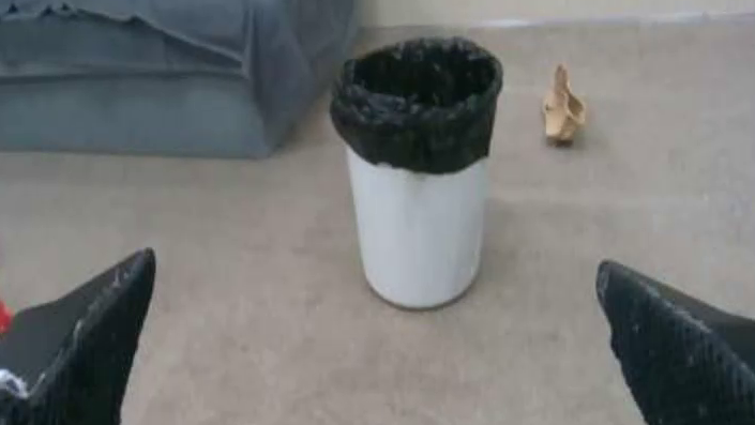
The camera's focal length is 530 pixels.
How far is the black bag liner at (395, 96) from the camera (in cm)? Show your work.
Physical span ~ 22.1 cm
Endpoints: (335, 85), (494, 116)
Span in the image = sqrt((494 - 335)**2 + (116 - 85)**2) = 162 px
Distance from the camera = focal length * physical span / span in the image = 530 * 22.1 / 162 = 72.3 cm
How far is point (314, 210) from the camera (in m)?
1.073
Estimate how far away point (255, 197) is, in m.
1.148
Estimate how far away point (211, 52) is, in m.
1.147
